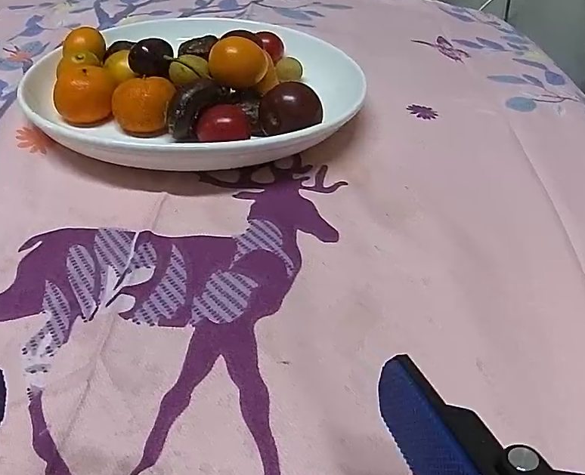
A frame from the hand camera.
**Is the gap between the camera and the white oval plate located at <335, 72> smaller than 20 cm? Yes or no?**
No.

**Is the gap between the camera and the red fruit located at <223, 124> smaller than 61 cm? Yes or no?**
Yes.

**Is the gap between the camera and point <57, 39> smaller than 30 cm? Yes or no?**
No.

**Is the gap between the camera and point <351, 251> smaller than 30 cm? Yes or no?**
Yes.

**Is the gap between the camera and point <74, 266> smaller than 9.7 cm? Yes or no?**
No.

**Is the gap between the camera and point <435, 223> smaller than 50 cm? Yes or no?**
Yes.

